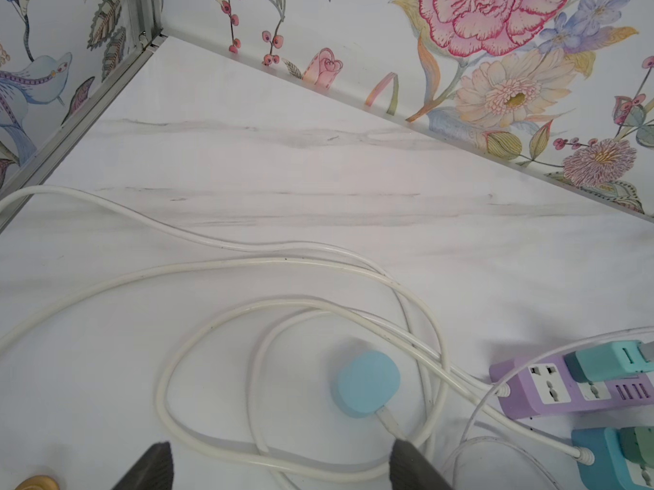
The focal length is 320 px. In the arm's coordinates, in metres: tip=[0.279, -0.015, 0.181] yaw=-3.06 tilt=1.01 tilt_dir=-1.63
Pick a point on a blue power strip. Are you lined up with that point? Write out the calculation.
Blue power strip: at (616, 477)
Where the gripper would land if lowered straight down: (233, 472)
Gap right in the picture: about 0.317 m
Gap up in the picture: about -0.004 m
Picture right, in the arm's axes = (cos(yaw), sin(yaw)) = (cos(-3.06), sin(-3.06)) = (-0.997, -0.082)
Picture up, in the arm's axes = (-sin(yaw), cos(yaw)) = (0.082, -0.997)
Move = gap right * picture right + gap up * picture up = 0.317 * (-0.997, -0.082) + (-0.004) * (0.082, -0.997) = (-0.316, -0.022) m
Target = tip + move = (0.279, -0.015) + (-0.316, -0.022) = (-0.037, -0.037) m
Distance to move = sqrt((-0.316)^2 + (-0.022)^2) = 0.317 m
Lined up (within 0.02 m)? 0.317 >= 0.02, so no
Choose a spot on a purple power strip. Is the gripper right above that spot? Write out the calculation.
Purple power strip: at (552, 397)
Where the gripper would land if lowered straight down: (233, 472)
Gap right in the picture: about 0.283 m
Gap up in the picture: about 0.055 m
Picture right, in the arm's axes = (cos(yaw), sin(yaw)) = (cos(-3.06), sin(-3.06)) = (-0.997, -0.082)
Picture up, in the arm's axes = (-sin(yaw), cos(yaw)) = (0.082, -0.997)
Move = gap right * picture right + gap up * picture up = 0.283 * (-0.997, -0.082) + 0.055 * (0.082, -0.997) = (-0.278, -0.078) m
Target = tip + move = (0.279, -0.015) + (-0.278, -0.078) = (0.001, -0.093) m
Distance to move = sqrt((-0.278)^2 + (-0.078)^2) = 0.289 m
Lined up (within 0.02 m)? 0.289 >= 0.02, so no
